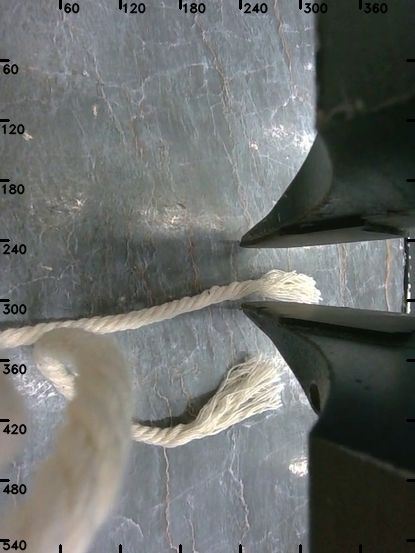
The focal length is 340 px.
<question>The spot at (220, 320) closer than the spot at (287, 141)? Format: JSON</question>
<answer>{"answer": true}</answer>
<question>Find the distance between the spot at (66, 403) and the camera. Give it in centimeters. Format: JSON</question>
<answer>{"answer_cm": 11.5}</answer>
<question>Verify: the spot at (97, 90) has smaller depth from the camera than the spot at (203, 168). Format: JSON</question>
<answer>{"answer": true}</answer>
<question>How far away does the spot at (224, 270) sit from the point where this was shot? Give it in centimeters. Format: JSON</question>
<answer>{"answer_cm": 14.9}</answer>
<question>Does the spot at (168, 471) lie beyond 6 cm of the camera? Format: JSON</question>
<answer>{"answer": true}</answer>
